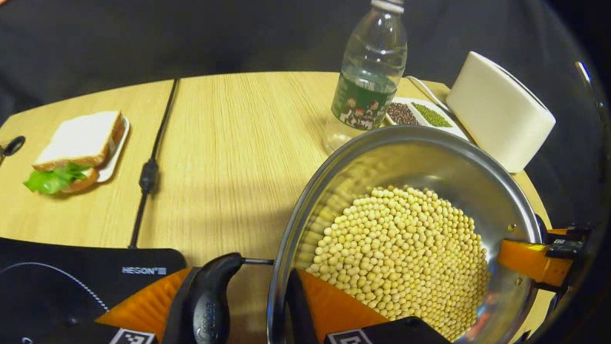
[request] Which sits closer to the camera, the worktop at (225,150) or the induction cooktop at (56,287), in this frame? Return JSON.
[reply] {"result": "induction cooktop"}
[request] Is pixel (368,278) nearer than 7.8 centimeters to the camera or not? Return JSON.
[reply] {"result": false}
[request] Check whether pixel (242,229) lies at a greater depth than pixel (68,305). Return JSON.
[reply] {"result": true}
[request] Please report the distance between the lens and pixel (413,128). Answer in cm. Return JSON.
[reply] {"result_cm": 19.1}
[request] Estimate the distance between the camera and pixel (229,75). Answer in cm. Return JSON.
[reply] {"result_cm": 41.0}
